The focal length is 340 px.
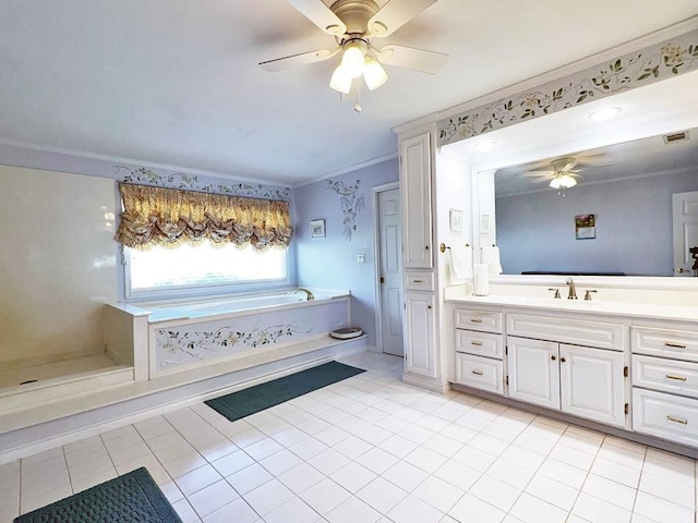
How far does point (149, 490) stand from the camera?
1803 millimetres

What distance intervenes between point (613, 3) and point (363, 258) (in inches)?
124

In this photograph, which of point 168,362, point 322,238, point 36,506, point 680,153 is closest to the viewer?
point 36,506

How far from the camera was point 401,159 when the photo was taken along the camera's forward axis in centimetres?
310

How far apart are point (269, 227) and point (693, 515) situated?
462 cm

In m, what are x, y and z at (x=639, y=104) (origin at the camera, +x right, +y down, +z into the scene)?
(1.85, -1.00, 2.16)

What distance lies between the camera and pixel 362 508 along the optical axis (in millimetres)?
1638

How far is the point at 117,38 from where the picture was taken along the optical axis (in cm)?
174

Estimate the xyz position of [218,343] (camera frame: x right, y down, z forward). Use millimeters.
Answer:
(-1288, 814, 3350)

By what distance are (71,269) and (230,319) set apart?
5.47ft

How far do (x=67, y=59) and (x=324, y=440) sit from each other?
2.75 meters

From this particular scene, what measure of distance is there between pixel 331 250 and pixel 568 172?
2911 mm

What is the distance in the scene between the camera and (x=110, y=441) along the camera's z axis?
2324mm

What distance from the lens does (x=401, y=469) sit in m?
1.93

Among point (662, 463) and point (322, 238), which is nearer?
point (662, 463)

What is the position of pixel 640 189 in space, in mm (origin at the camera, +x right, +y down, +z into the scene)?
(2103, -523, 2443)

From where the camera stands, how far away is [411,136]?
9.90ft

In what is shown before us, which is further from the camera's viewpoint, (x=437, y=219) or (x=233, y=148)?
(x=233, y=148)

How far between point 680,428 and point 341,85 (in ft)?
8.69

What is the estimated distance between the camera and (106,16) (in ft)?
5.21

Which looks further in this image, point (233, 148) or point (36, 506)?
point (233, 148)

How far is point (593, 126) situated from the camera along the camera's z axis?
2516mm

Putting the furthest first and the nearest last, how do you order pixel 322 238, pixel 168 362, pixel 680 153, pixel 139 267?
pixel 322 238
pixel 139 267
pixel 168 362
pixel 680 153
